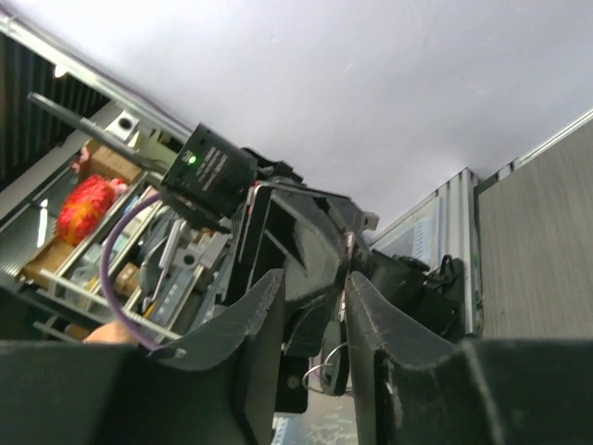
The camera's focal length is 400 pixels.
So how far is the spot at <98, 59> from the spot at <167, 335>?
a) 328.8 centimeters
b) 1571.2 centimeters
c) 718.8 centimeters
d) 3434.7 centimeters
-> a) 328.8 centimeters
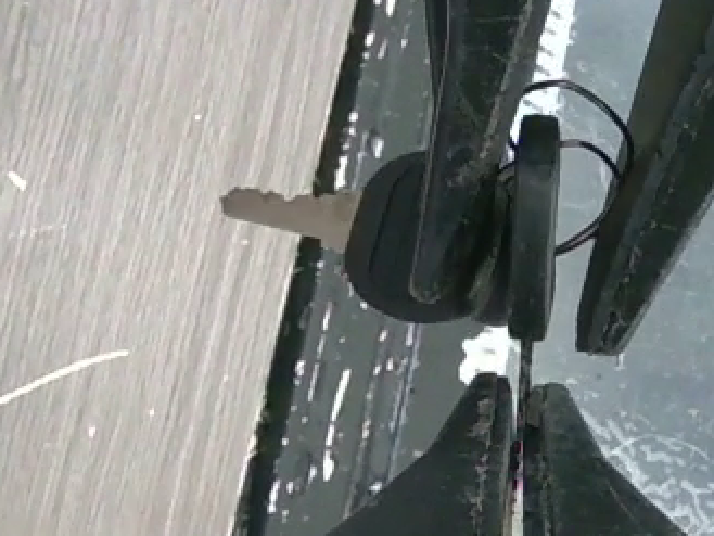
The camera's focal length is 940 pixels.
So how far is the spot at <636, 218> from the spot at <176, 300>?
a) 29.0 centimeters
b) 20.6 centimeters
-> a) 29.0 centimeters
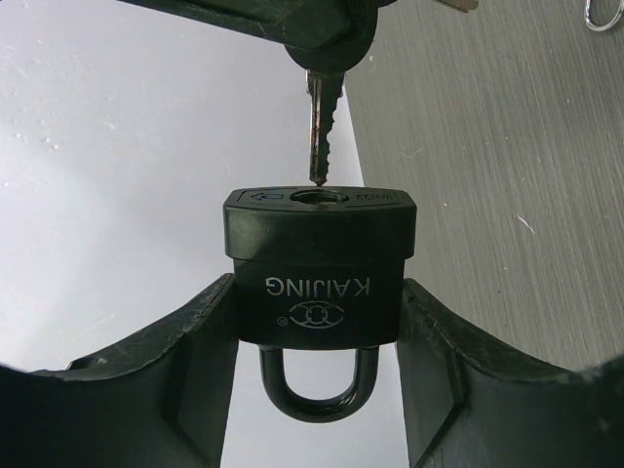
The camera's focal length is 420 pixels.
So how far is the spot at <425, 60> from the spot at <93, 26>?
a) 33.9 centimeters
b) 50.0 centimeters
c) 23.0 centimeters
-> b) 50.0 centimeters
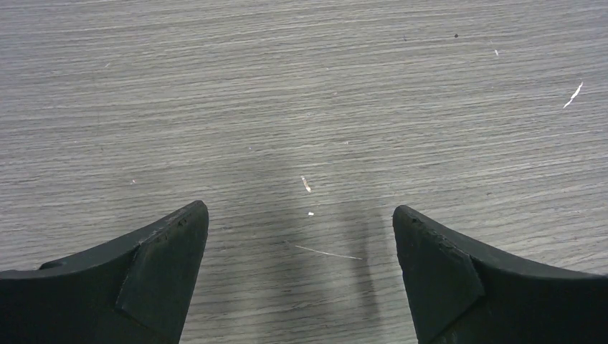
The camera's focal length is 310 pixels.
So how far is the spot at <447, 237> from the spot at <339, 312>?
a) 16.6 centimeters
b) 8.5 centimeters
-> b) 8.5 centimeters
